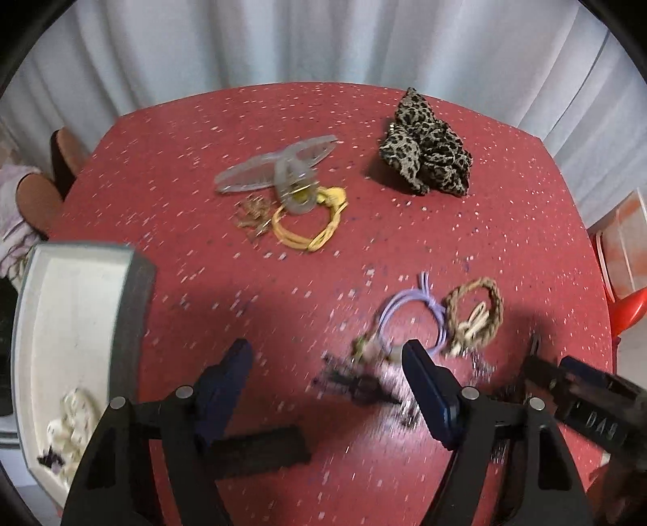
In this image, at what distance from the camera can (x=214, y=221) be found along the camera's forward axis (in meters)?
0.18

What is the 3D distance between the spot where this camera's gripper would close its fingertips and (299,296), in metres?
0.04

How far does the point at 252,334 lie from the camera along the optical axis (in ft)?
0.49

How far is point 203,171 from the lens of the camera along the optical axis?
195 millimetres

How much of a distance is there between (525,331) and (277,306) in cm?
20.8

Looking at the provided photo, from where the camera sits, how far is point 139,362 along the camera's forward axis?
0.13 metres

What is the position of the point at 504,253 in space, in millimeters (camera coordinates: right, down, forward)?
(168, -20, 185)

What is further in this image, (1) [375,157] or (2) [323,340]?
(1) [375,157]

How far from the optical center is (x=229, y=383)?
8.2 cm

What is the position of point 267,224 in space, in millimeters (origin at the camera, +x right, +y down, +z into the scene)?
(-40, -37, 175)

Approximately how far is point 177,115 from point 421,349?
36.0cm

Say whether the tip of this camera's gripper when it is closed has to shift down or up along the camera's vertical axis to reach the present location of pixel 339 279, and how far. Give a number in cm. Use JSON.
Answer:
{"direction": "up", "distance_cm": 3.2}

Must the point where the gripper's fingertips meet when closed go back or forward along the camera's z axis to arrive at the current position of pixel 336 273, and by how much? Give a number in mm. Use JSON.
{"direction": "forward", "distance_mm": 37}

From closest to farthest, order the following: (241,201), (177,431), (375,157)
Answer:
(177,431) < (241,201) < (375,157)

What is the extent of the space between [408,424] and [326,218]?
6.14 inches

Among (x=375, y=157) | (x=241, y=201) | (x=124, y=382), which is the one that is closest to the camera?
(x=124, y=382)

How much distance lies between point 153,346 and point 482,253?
268mm

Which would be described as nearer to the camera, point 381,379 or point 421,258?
point 381,379

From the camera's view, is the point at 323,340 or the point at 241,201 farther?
the point at 241,201

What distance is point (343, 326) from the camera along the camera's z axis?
0.16 m

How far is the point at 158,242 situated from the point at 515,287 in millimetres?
308

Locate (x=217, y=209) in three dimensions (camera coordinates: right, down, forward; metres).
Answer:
(-0.084, -0.052, 0.181)

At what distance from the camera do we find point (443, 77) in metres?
0.26

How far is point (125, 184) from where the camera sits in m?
0.19

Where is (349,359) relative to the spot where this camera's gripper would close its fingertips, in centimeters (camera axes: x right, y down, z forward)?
(1.7, 1.8, 1.8)

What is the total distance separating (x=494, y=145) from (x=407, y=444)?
364mm

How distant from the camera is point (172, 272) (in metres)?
0.16
